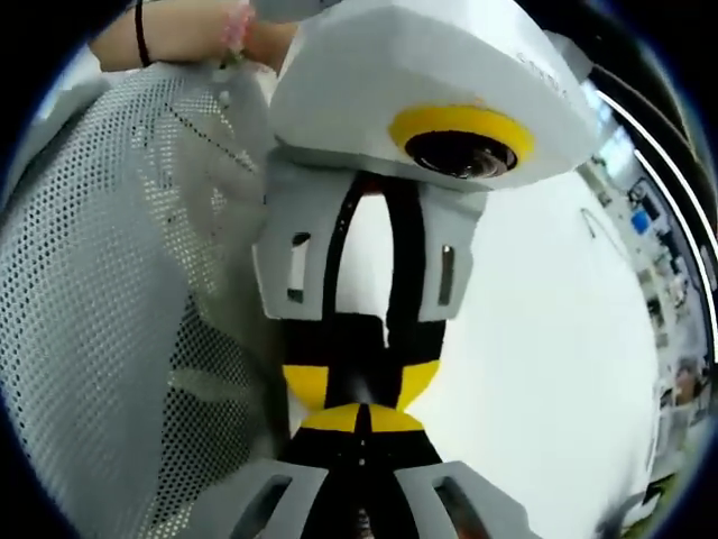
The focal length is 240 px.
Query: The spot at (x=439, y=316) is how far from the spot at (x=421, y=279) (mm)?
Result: Best guess: 20mm.
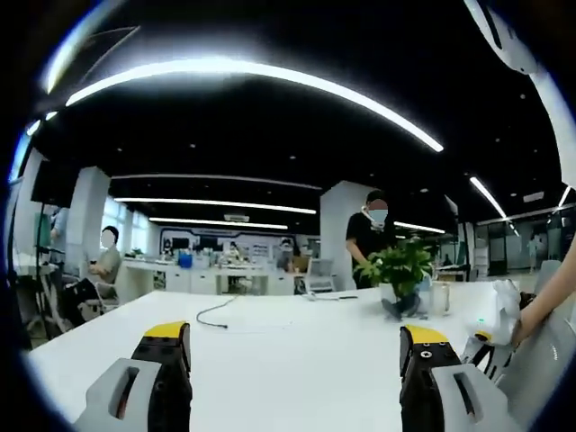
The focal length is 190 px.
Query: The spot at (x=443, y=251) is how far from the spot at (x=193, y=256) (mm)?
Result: Best guess: 6673mm.
